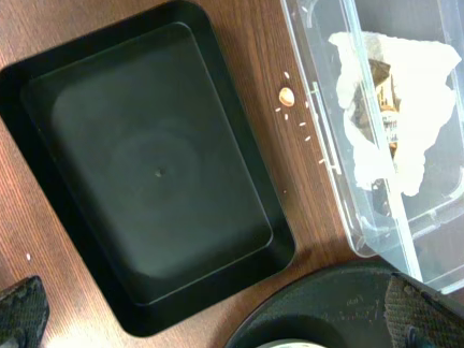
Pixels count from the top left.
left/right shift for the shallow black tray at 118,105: left: 9.5cm
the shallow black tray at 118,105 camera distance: 32.8cm
